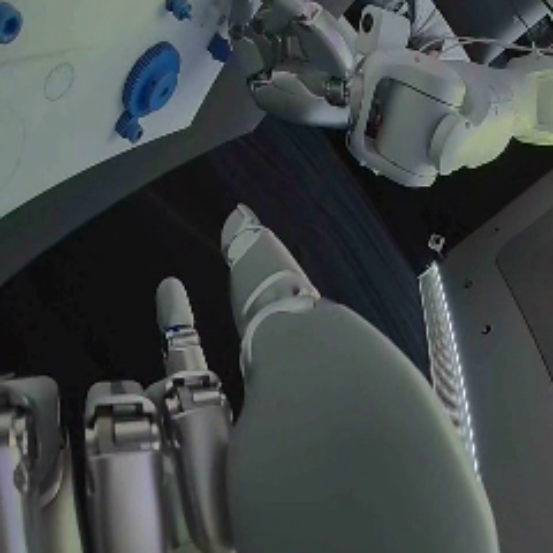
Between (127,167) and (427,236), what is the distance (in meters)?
2.72

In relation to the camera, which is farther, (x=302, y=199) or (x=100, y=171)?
(x=302, y=199)

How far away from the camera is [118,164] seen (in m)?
0.34

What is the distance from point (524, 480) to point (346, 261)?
4.285 feet

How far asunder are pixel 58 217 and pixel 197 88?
0.20 meters

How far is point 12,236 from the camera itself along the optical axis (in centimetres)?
22.3

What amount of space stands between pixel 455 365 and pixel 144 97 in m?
2.05

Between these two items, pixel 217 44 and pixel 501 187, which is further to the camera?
pixel 501 187

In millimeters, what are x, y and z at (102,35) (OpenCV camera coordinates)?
(-111, -135, 171)

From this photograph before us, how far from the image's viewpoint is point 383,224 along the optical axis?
266.5 cm

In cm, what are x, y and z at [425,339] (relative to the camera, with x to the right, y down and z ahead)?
(113.7, 35.0, 220.6)

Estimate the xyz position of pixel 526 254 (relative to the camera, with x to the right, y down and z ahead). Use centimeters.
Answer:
(174.6, -20.3, 181.1)

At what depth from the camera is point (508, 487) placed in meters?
1.03

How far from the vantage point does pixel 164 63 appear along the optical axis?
0.789 ft

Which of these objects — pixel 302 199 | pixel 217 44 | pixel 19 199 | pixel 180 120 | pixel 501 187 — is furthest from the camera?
pixel 501 187

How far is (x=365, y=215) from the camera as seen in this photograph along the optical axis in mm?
2441

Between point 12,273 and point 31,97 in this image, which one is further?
point 12,273

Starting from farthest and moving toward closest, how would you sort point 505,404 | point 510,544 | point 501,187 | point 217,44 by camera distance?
point 501,187 → point 505,404 → point 510,544 → point 217,44

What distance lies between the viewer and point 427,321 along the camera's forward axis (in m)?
2.28

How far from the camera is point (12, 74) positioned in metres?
0.12

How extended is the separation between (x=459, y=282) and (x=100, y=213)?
2506 millimetres

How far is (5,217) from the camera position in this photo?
0.20 m

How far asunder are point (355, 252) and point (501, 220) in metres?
1.47
